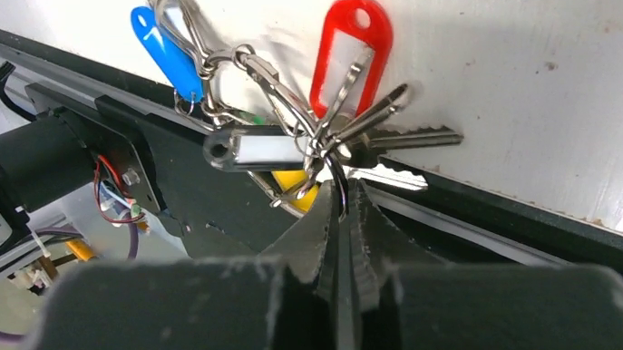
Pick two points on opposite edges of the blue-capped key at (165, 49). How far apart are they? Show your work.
Real size ~ 4.9 cm
Edges: (135, 8), (200, 98)
Size in the image = sqrt((200 - 135)**2 + (98 - 8)**2) = 111 px
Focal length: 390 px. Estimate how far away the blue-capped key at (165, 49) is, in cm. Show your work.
Depth = focal length * real size / size in the image = 390 * 4.9 / 111 = 17.2 cm
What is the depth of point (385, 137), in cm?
12.9
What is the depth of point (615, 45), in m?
0.081
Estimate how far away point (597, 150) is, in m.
0.093
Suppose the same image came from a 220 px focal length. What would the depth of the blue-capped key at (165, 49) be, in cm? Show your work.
Depth = focal length * real size / size in the image = 220 * 4.9 / 111 = 9.7 cm
